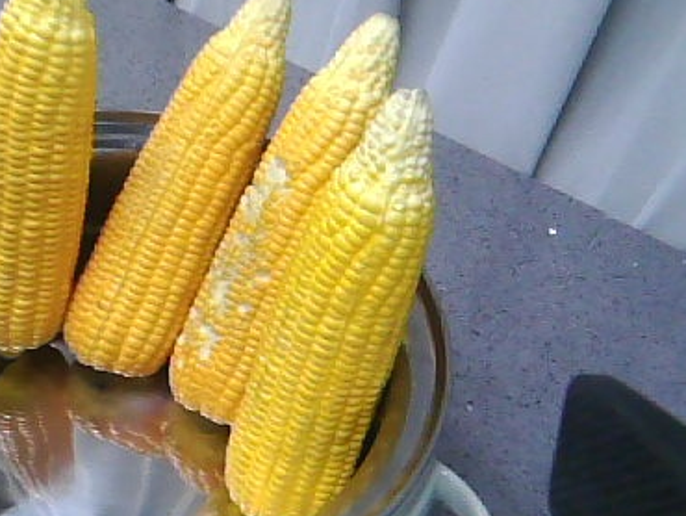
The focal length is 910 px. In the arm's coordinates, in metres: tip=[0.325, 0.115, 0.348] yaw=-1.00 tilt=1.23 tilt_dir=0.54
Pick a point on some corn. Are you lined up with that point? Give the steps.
Corn: pixel (165, 192)
Going straight down, the gripper lands: below the image
Gap right in the image: about -0.019 m
Gap up in the image: about 0.225 m
Image right, in the arm's axes = (cos(yaw), sin(yaw)) = (cos(-1.00), sin(-1.00)) = (0.540, -0.841)
Image up, in the arm's axes = (-sin(yaw), cos(yaw)) = (0.841, 0.540)
Move = gap right * image right + gap up * image up = -0.019 * (0.540, -0.841) + 0.225 * (0.841, 0.540) = (0.179, 0.137) m
Target = tip + move = (0.325, 0.115) + (0.179, 0.137) = (0.504, 0.252) m
Distance to move = sqrt(0.179^2 + 0.137^2) = 0.225 m
Lined up (within 0.02 m)? 0.225 >= 0.02, so no
